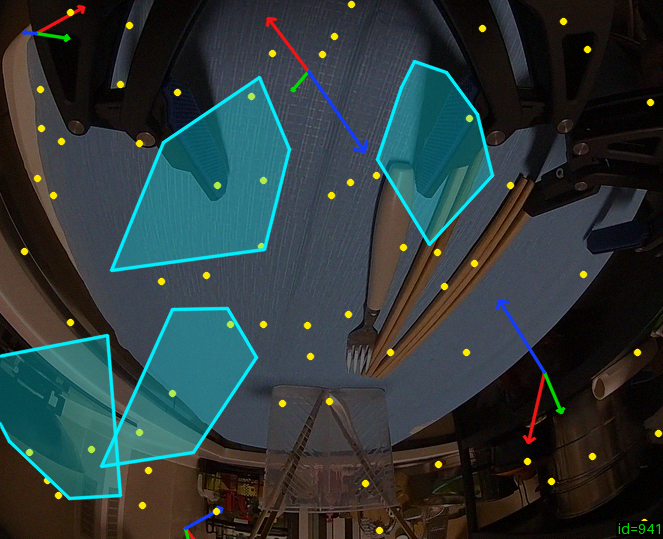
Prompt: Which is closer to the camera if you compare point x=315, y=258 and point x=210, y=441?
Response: point x=315, y=258

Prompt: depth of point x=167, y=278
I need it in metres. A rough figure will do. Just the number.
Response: 0.17

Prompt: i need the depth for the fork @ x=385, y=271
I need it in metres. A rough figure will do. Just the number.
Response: 0.16

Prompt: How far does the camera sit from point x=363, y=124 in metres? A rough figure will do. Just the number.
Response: 0.11

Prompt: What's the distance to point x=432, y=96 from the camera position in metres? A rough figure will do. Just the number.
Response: 0.09

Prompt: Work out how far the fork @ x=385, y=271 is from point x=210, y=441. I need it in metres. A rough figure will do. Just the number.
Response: 0.75

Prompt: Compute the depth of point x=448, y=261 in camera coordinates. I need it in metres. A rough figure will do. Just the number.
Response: 0.16

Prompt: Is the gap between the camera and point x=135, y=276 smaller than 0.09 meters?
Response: no

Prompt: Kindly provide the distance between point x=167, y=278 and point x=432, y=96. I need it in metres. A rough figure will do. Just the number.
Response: 0.19

